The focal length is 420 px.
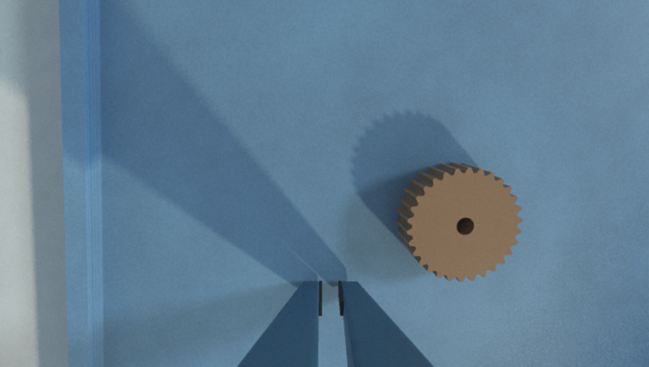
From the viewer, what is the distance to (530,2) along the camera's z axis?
5.41 inches

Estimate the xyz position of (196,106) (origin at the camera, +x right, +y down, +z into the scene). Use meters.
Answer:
(-0.042, -0.025, 0.135)

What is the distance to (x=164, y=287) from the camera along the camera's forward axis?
14.5 cm

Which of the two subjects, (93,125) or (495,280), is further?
(495,280)

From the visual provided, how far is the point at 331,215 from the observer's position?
5.69 inches

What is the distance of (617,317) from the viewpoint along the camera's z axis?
0.16 m

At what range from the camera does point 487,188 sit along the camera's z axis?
131 mm

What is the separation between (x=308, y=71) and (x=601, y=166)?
0.358 feet

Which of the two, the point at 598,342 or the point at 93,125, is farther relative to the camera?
the point at 598,342

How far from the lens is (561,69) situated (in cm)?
14.2

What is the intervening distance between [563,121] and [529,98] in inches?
0.59

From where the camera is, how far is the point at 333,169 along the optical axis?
0.466 feet

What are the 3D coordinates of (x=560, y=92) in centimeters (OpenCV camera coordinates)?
(8.1, -3.1, 14.3)

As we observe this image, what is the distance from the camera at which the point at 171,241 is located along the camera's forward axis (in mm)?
142

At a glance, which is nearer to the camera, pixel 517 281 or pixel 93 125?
pixel 93 125

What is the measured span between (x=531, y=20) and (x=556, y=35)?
0.033ft

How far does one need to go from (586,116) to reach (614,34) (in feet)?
0.09
